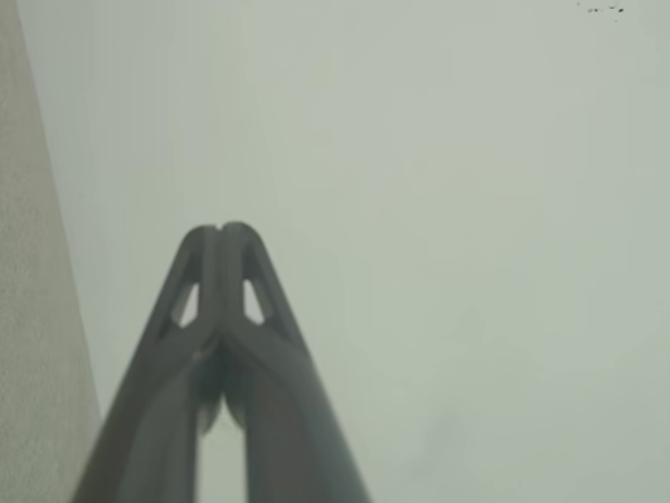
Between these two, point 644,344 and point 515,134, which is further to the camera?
point 644,344

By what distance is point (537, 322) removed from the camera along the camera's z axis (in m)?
0.678

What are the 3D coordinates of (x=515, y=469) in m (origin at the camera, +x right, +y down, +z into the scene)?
(0.218, 0.266, 0.815)

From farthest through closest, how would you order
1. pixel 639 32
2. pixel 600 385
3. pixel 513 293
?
1. pixel 600 385
2. pixel 513 293
3. pixel 639 32

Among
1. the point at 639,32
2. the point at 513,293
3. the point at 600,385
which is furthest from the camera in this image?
the point at 600,385

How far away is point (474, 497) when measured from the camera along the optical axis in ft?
2.770

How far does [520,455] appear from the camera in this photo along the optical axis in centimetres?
80.1

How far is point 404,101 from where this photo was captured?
54.5cm

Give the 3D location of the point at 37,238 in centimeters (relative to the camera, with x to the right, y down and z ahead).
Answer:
(-18.2, -0.7, 35.7)

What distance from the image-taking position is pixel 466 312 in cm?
66.9

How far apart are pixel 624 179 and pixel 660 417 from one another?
1.082ft

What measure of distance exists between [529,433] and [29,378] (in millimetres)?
605

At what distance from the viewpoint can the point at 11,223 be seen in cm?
32.0

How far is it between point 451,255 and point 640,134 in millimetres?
196

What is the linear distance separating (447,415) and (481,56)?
43.0cm

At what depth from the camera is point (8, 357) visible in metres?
0.318

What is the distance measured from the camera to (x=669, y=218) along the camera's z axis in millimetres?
621

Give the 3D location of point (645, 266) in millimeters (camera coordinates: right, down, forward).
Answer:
(301, 13, 649)

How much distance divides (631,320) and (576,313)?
0.204 feet

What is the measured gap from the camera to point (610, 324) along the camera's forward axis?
687 mm

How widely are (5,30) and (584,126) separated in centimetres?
46.8

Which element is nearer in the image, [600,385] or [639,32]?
[639,32]

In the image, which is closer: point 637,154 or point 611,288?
point 637,154
